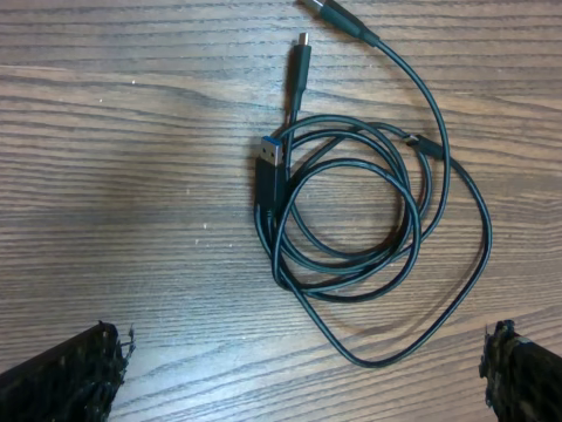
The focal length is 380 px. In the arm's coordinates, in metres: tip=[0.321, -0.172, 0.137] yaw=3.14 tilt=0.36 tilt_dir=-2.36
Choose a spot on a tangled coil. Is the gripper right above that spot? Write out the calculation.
Tangled coil: pixel (269, 192)
Going straight down, the gripper lands at: (246, 219)
Offset right in the image ~ 0.010 m
Offset up in the image ~ 0.020 m
Image right, in the arm's axes = (cos(yaw), sin(yaw)) = (cos(3.14), sin(3.14)) = (-1.000, 0.002)
Image up, in the arm's axes = (-sin(yaw), cos(yaw)) = (-0.002, -1.000)
Move = offset right * image right + offset up * image up = 0.010 * (-1.000, 0.002) + 0.020 * (-0.002, -1.000) = (-0.010, -0.020) m
New position = tip + move = (0.321, -0.172) + (-0.010, -0.020) = (0.311, -0.192) m
Distance to move = sqrt((-0.010)**2 + (-0.020)**2) = 0.022 m
Lined up (within 0.02 m)? 0.022 >= 0.02, so no
